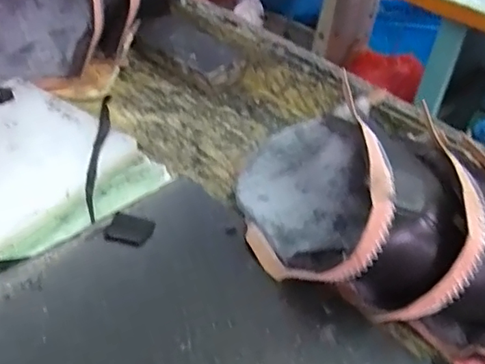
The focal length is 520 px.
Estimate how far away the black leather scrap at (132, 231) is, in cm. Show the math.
Opposite edges: (108, 225), (151, 236)
Physical size ≈ 4.0 cm
Size in pixels = √((151 − 108)² + (236 − 225)²) = 44 px
Distance = focal length × physical size / size in pixels = 520 × 4.0 / 44 = 47.3 cm
